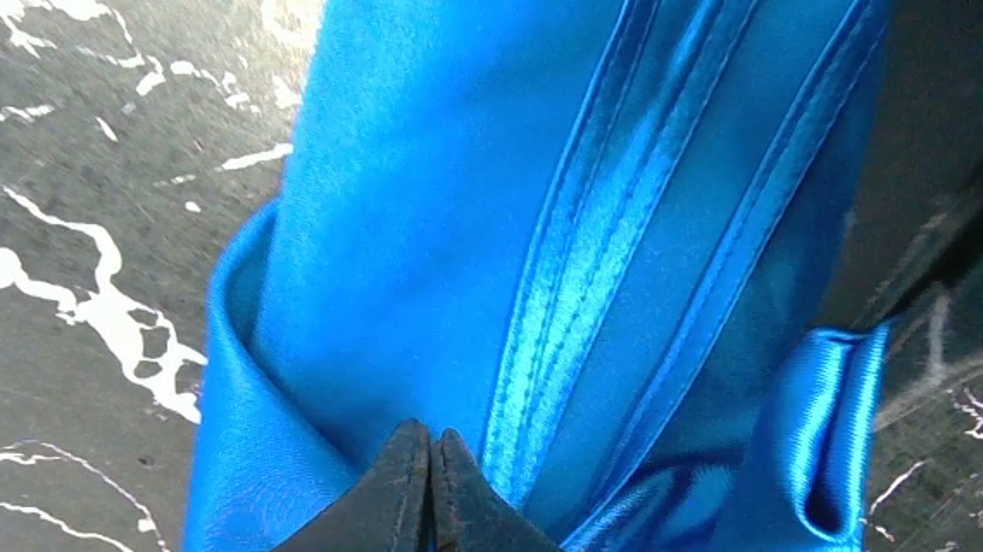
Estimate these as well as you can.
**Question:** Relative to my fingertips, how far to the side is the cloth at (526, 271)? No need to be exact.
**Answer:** right by 20 millimeters

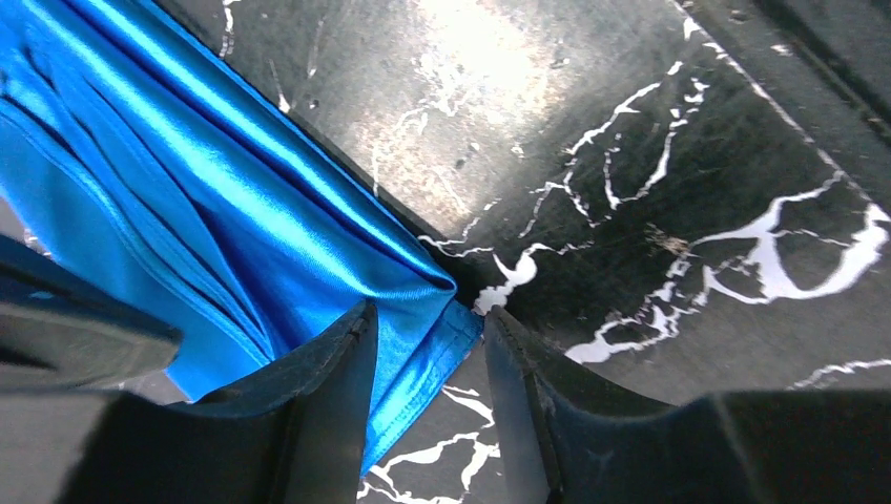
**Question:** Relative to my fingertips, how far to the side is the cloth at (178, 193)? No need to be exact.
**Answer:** left by 99 millimeters

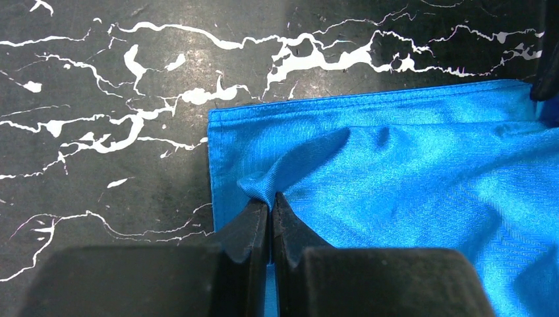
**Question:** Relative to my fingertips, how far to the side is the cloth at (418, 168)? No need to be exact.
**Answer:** right by 88 millimeters

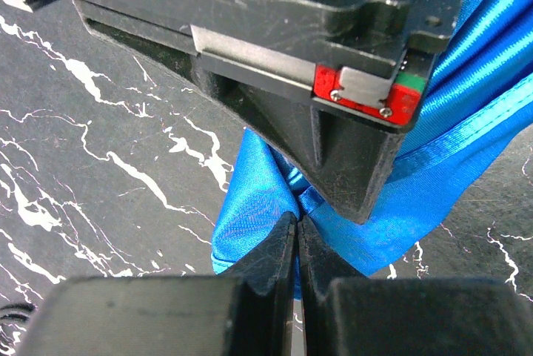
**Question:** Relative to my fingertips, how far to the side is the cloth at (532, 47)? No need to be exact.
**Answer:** right by 80 millimeters

